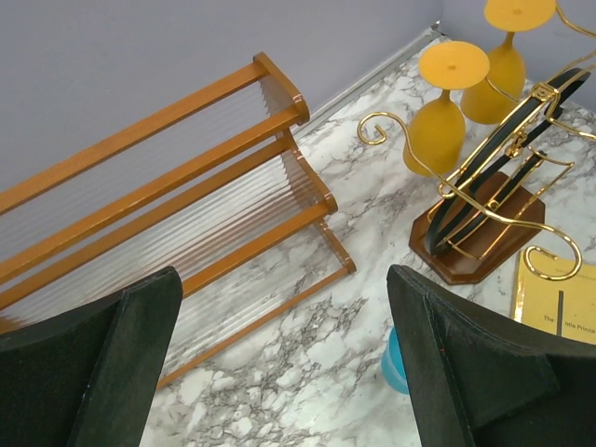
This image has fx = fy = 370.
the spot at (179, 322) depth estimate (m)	0.60
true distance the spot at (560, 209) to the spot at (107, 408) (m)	0.70
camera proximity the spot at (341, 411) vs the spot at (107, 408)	spot at (107, 408)
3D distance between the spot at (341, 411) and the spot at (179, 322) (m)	0.29
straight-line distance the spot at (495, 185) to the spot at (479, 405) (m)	0.62
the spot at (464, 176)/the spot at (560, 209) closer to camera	spot at (464, 176)
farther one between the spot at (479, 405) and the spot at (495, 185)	spot at (495, 185)
